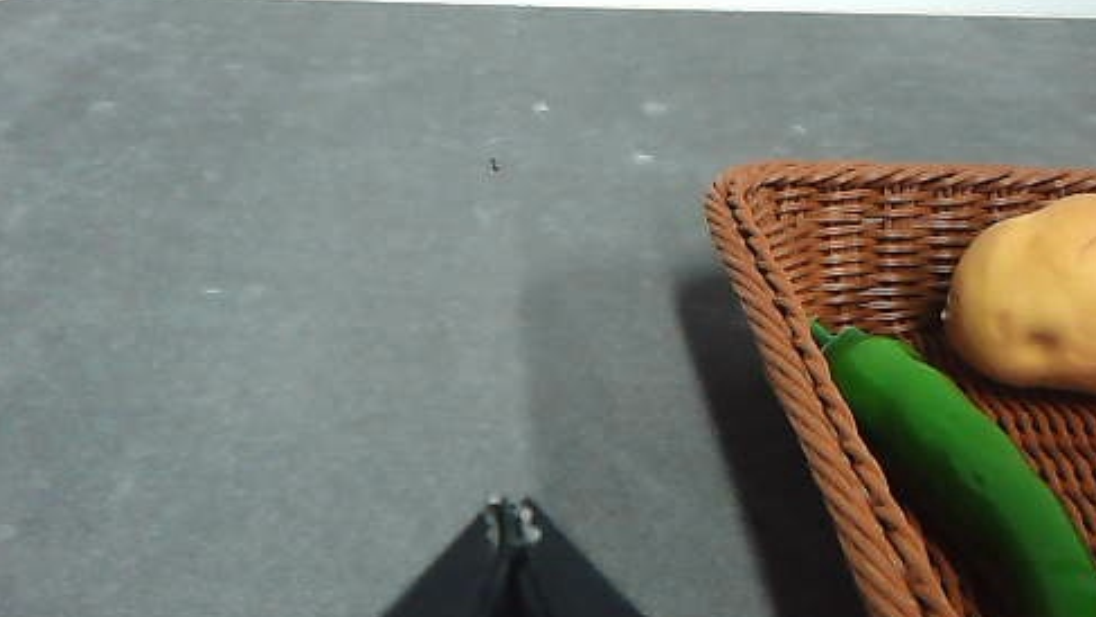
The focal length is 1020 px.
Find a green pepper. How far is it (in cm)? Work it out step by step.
Position in the image: (980, 507)
Endpoints: (941, 546), (1048, 488)
Size in pixels = √((1048 - 941)² + (546 - 488)²) = 122 px
Real size ≈ 3.2 cm
Depth = focal length · real size / size in pixels = 1020 · 3.2 / 122 = 26.8 cm
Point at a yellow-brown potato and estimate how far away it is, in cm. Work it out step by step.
Position in the image: (1085, 293)
Endpoints: (1077, 194), (1077, 390)
Size in pixels = 390 - 194 = 196 px
Real size ≈ 6.4 cm
Depth = focal length · real size / size in pixels = 1020 · 6.4 / 196 = 33.3 cm
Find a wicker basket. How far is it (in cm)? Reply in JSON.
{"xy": [788, 293], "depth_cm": 29.1}
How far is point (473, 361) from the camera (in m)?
0.368
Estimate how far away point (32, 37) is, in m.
0.644
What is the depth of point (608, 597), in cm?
10.2
